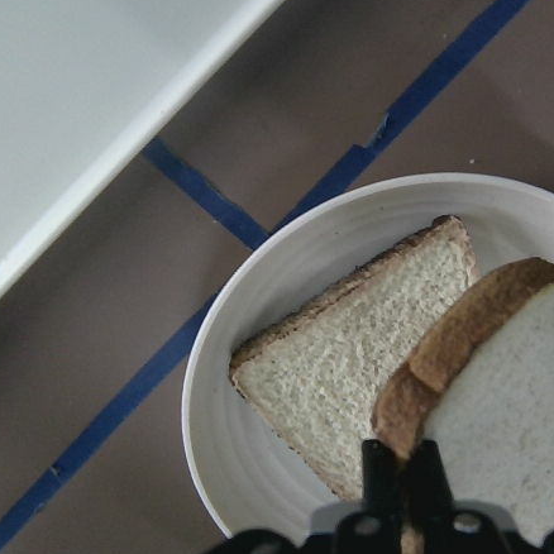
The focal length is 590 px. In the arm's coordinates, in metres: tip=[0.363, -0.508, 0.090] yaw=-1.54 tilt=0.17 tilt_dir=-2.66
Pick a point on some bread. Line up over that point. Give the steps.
Bread: at (311, 372)
Where the gripper would land: (370, 361)
Offset right in the picture ~ -0.023 m
Offset up in the picture ~ -0.003 m
Picture right, in the arm's axes = (cos(yaw), sin(yaw)) = (cos(-1.54), sin(-1.54)) = (0.031, -1.000)
Picture up, in the arm's axes = (-sin(yaw), cos(yaw)) = (1.000, 0.031)
Move = offset right * picture right + offset up * picture up = -0.023 * (0.031, -1.000) + (-0.003) * (1.000, 0.031) = (-0.004, 0.023) m
Target = tip + move = (0.363, -0.508) + (-0.004, 0.023) = (0.359, -0.485) m
Distance to move = sqrt((-0.004)**2 + 0.023**2) = 0.023 m
Lined up before the move (within 0.02 m)? 0.023 >= 0.02, so no
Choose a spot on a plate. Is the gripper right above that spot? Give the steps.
Plate: at (253, 482)
Where the gripper would land: (370, 361)
Offset right in the picture ~ -0.051 m
Offset up in the picture ~ -0.056 m
Picture right, in the arm's axes = (cos(yaw), sin(yaw)) = (cos(-1.54), sin(-1.54)) = (0.031, -1.000)
Picture up, in the arm's axes = (-sin(yaw), cos(yaw)) = (1.000, 0.031)
Move = offset right * picture right + offset up * picture up = -0.051 * (0.031, -1.000) + (-0.056) * (1.000, 0.031) = (-0.058, 0.049) m
Target = tip + move = (0.363, -0.508) + (-0.058, 0.049) = (0.305, -0.459) m
Distance to move = sqrt((-0.058)**2 + 0.049**2) = 0.076 m
Lined up (within 0.02 m)? 0.076 >= 0.02, so no
